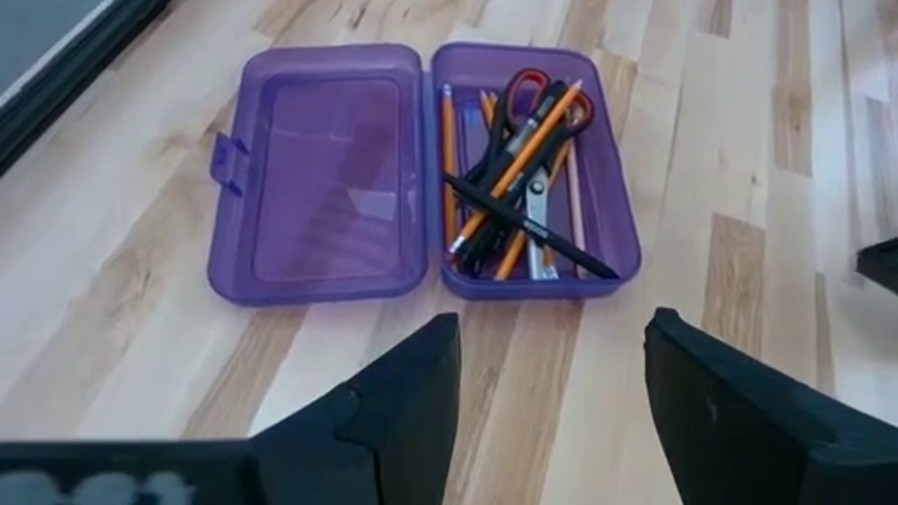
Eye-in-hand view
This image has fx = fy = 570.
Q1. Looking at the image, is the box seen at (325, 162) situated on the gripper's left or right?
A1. Left.

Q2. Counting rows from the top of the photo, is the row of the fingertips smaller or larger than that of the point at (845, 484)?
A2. Smaller.

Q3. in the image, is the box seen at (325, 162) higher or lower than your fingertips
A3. Higher.

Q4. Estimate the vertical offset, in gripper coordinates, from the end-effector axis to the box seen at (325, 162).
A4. Down: 3.4 cm.

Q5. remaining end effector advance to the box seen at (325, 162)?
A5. ~32.0 cm.

